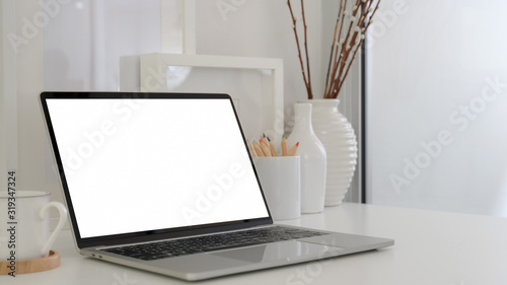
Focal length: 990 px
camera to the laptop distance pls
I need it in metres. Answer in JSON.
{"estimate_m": 1.23}
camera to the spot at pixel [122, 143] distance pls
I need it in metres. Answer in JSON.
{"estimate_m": 1.21}
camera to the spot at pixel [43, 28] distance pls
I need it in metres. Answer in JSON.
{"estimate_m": 1.30}
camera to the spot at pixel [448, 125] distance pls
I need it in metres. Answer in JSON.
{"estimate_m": 1.55}
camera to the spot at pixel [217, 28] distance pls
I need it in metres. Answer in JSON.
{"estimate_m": 1.51}
